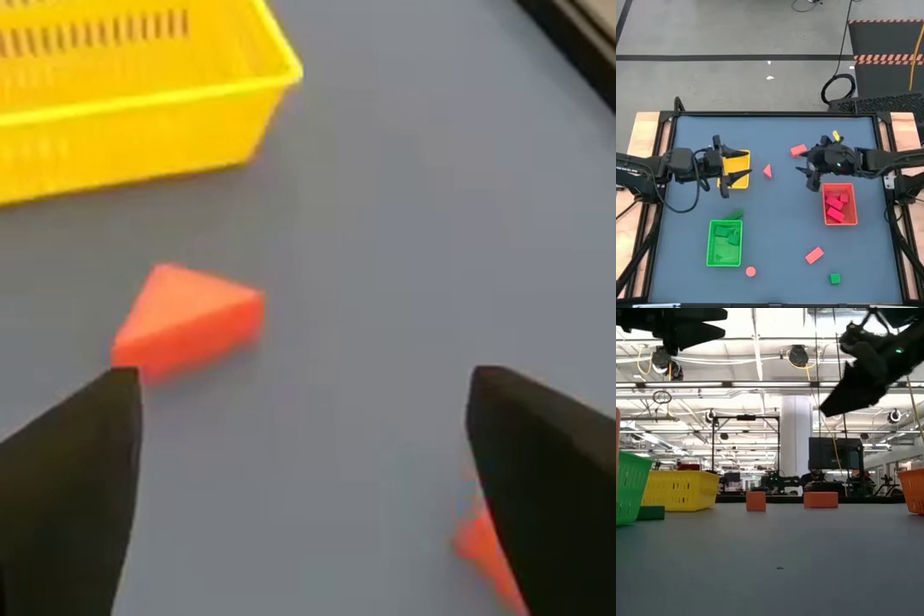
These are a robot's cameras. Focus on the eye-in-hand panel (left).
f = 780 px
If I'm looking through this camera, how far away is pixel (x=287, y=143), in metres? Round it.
0.36 m
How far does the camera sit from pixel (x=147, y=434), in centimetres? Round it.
27 cm
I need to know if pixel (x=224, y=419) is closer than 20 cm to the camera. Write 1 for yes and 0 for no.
0
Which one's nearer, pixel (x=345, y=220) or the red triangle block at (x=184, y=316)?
The red triangle block at (x=184, y=316)
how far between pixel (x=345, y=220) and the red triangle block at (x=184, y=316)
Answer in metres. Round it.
0.10 m
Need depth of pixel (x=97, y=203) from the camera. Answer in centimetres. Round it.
32 cm
